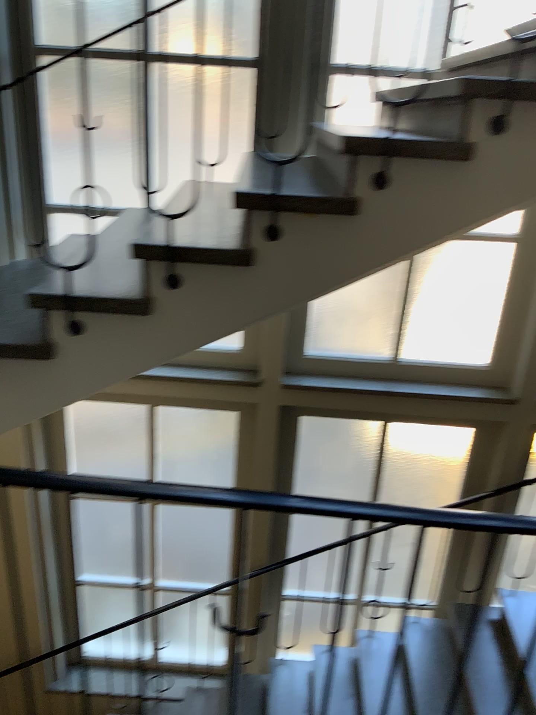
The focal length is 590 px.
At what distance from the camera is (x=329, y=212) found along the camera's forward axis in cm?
171

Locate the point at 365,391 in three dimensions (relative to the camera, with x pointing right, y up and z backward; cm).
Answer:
(65, -27, -393)

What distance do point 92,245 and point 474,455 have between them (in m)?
3.32

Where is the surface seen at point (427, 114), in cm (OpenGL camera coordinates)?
(50, 74, -186)

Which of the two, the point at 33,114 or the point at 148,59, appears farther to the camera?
the point at 33,114

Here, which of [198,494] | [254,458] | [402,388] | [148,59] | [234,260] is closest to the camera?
[198,494]

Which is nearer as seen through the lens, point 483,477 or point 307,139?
point 307,139

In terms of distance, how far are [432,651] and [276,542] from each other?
1335 millimetres

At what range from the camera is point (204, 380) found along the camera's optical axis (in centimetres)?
399

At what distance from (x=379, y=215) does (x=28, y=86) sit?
8.20 feet

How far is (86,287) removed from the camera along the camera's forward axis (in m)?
1.86

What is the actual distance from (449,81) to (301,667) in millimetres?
4003

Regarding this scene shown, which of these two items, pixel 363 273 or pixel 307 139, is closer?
pixel 363 273

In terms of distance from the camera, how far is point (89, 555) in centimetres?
472

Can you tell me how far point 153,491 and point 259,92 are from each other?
9.14 feet

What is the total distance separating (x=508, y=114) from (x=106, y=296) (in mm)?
1238

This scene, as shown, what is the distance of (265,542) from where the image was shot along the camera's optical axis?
4.65 meters

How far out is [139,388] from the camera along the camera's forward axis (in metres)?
4.00

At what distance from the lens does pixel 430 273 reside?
149 inches

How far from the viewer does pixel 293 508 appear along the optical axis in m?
1.14

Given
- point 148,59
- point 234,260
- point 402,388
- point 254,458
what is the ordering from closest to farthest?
point 234,260, point 148,59, point 402,388, point 254,458

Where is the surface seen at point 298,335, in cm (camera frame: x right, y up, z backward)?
(21, 9, -387)

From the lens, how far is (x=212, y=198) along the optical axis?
2.18m
